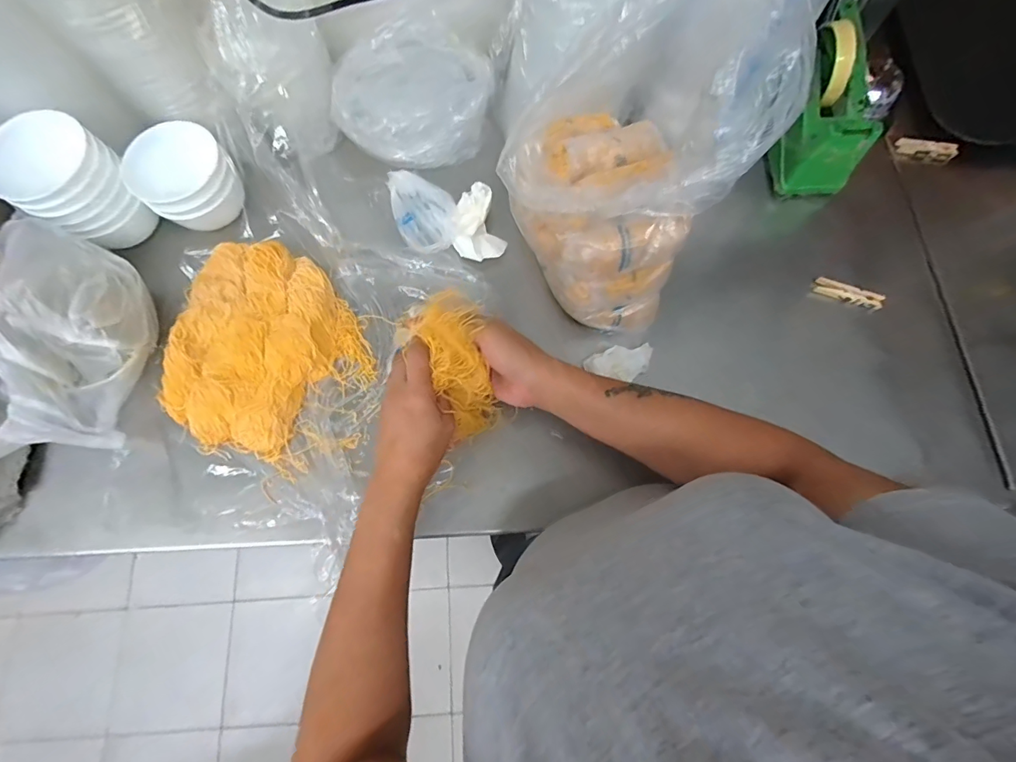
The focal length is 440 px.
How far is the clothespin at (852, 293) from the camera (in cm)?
50.9
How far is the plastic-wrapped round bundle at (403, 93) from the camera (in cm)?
51.6
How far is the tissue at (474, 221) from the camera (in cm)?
53.6
